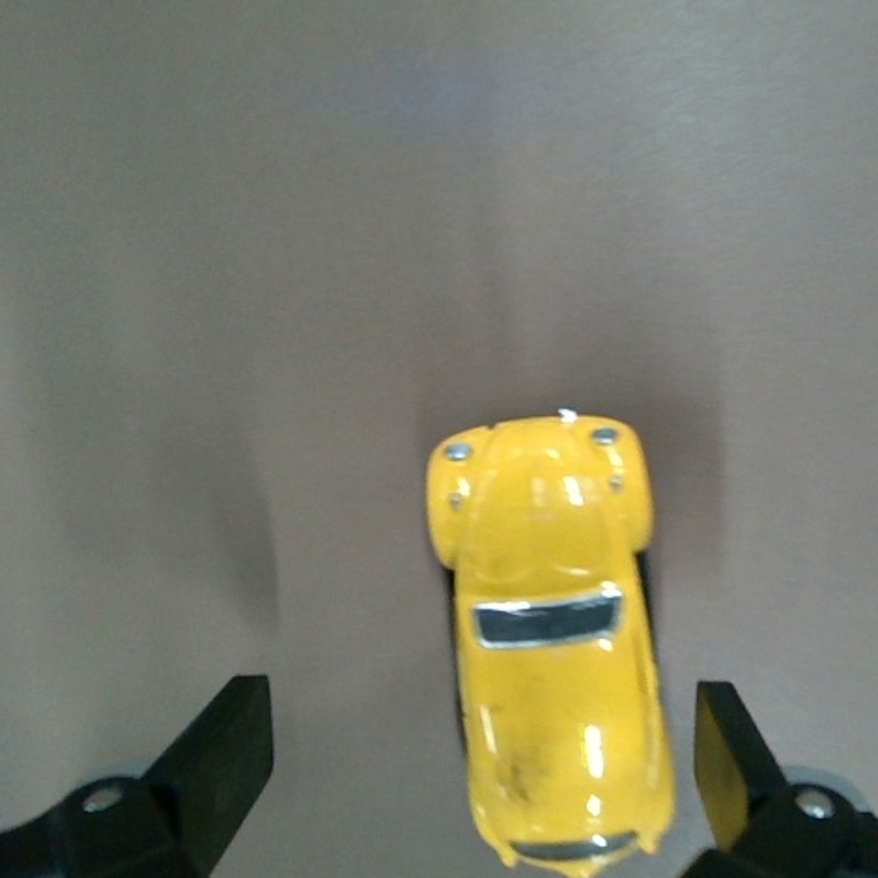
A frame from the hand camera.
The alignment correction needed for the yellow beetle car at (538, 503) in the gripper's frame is 11 mm right and 47 mm up.
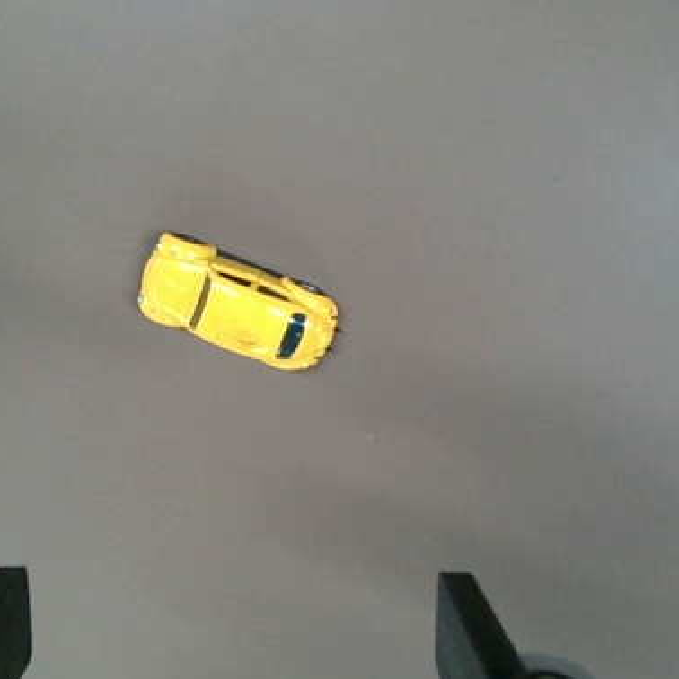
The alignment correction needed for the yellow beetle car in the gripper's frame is 5 mm right and 46 mm up.
